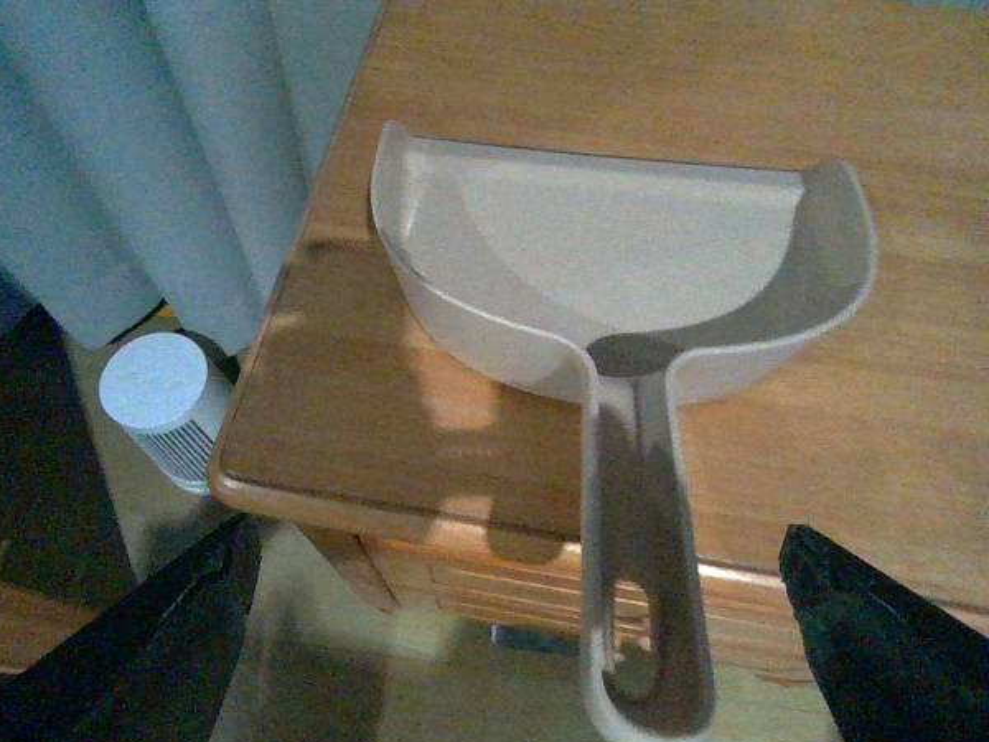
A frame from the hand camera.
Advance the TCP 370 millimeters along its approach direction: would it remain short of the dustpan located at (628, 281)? no
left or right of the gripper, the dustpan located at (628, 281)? right
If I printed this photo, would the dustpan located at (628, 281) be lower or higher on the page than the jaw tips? higher
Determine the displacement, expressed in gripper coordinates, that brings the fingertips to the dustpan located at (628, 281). right 73 millimeters, down 38 millimeters, forward 230 millimeters
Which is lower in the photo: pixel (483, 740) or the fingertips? pixel (483, 740)
